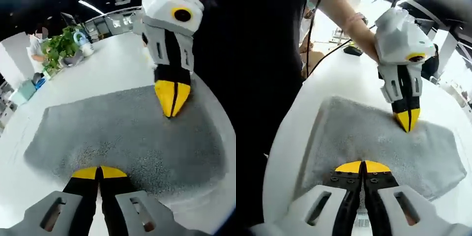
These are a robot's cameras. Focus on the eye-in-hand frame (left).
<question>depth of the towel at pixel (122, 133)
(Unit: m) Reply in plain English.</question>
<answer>0.152 m from the camera.</answer>
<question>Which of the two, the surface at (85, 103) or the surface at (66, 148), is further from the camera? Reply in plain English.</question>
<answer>The surface at (85, 103) is more distant.</answer>
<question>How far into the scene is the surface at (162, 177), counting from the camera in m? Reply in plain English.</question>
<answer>That's 0.097 m.</answer>
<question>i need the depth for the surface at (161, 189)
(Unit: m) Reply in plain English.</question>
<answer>0.089 m from the camera.</answer>
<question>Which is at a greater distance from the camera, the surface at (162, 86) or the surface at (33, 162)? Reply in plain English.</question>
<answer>the surface at (33, 162)</answer>
